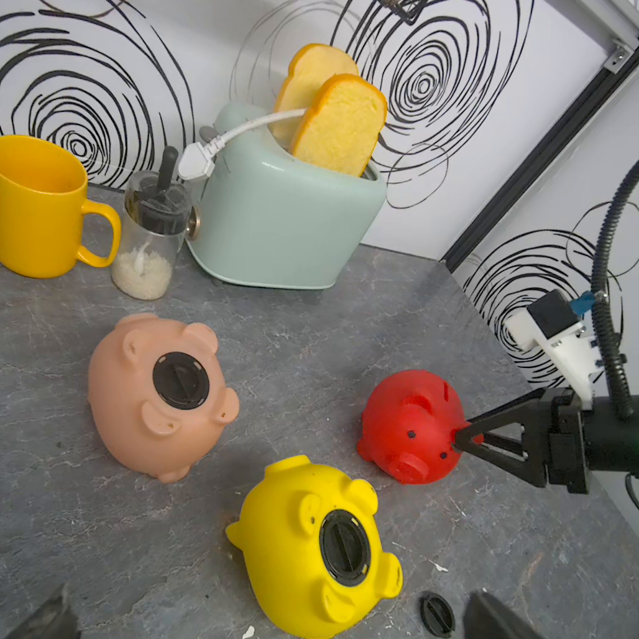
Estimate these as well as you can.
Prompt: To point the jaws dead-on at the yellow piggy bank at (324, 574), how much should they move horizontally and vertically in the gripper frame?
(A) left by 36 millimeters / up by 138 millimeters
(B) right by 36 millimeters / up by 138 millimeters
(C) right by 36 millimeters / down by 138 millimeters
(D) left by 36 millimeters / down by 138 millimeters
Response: (C)

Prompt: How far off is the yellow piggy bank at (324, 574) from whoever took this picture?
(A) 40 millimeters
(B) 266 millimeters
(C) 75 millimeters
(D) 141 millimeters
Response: (B)

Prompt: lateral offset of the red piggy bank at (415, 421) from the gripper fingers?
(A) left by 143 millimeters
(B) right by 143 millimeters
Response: (B)

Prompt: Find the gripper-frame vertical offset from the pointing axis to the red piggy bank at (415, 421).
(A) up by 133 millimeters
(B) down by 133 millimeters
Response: (B)

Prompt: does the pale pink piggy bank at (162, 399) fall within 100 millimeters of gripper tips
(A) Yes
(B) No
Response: (B)

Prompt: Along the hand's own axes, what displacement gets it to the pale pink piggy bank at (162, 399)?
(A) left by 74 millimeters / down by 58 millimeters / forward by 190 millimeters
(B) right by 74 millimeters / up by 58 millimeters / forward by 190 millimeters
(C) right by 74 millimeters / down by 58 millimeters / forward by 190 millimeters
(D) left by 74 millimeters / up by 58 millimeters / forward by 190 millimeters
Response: (A)

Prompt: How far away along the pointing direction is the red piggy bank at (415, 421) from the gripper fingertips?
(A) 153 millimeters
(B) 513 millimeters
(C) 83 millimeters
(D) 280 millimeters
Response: (D)

